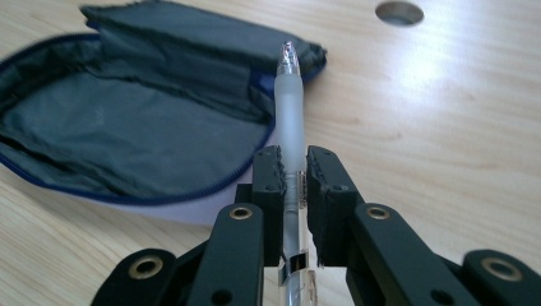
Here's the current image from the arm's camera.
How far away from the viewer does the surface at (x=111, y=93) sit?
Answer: It's 23.5 cm away.
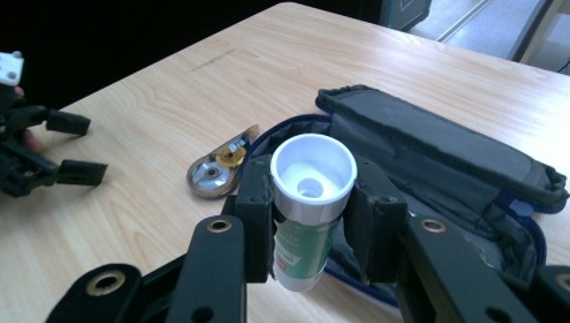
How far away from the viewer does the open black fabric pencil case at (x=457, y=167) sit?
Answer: It's 22.2 cm away.
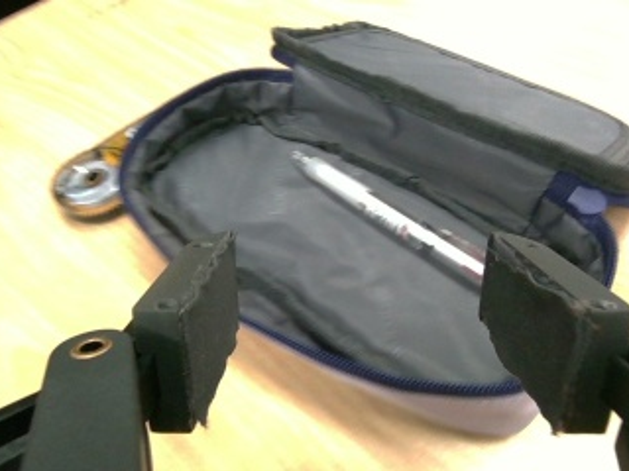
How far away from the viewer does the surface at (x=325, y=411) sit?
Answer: It's 17.1 cm away.
